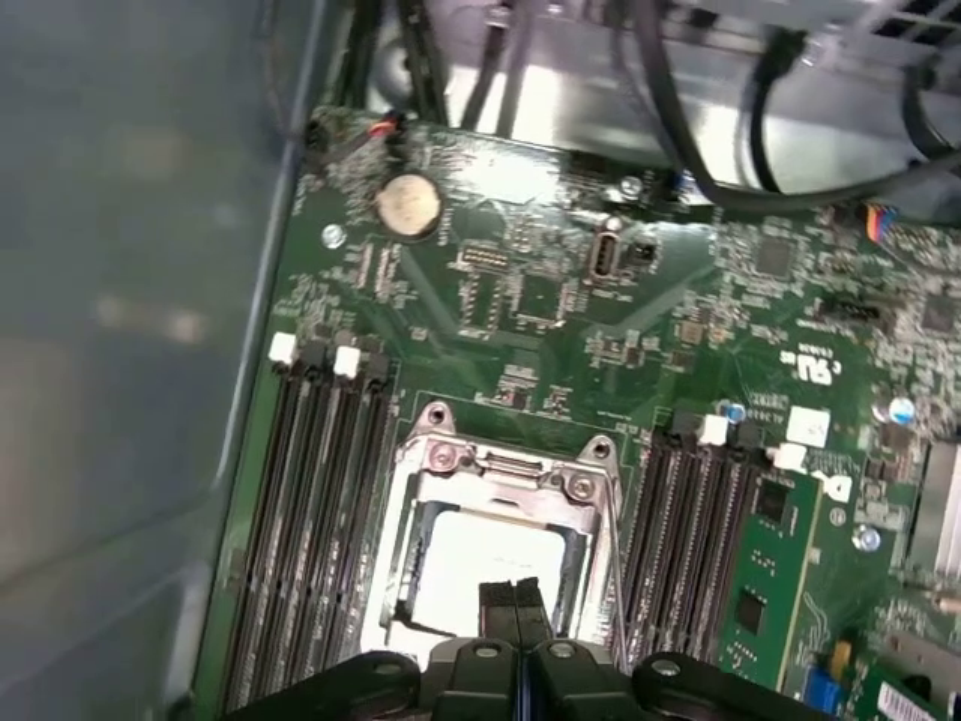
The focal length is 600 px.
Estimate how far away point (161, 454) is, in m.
0.15
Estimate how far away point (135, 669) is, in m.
0.17
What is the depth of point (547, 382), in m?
0.20
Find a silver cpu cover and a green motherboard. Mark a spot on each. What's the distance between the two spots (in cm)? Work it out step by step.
Silver cpu cover: at (482, 511), depth ≈ 19.3 cm
Green motherboard: at (762, 364), depth ≈ 19.8 cm
Gap across the image ≈ 10.5 cm
Depth gap = 19.8 − 19.3 = 0.5 cm
Total distance = √(gap across the image² + depth gap²) = √(10.5² + 0.5²) = 10.5 cm
